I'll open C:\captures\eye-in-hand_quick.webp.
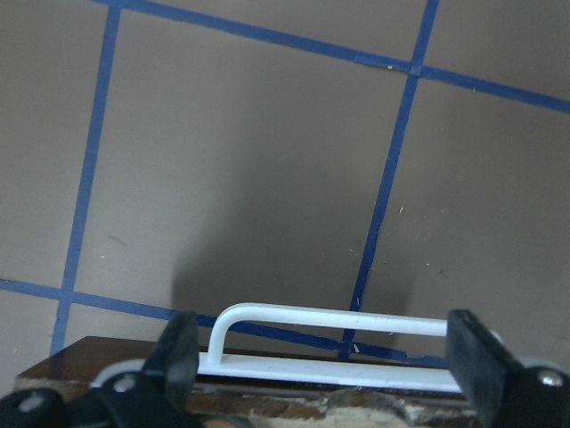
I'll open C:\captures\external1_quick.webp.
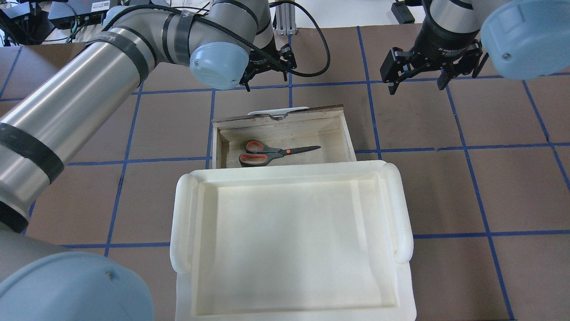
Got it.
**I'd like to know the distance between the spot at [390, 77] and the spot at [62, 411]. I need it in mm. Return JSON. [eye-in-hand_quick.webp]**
{"estimate_mm": 321}

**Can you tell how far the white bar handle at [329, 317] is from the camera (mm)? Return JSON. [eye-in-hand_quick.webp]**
{"estimate_mm": 223}

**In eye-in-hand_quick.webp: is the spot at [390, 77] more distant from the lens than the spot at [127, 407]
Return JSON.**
{"estimate": true}

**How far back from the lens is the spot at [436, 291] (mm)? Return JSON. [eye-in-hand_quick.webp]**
{"estimate_mm": 361}

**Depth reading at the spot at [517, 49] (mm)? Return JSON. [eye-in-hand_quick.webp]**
{"estimate_mm": 343}

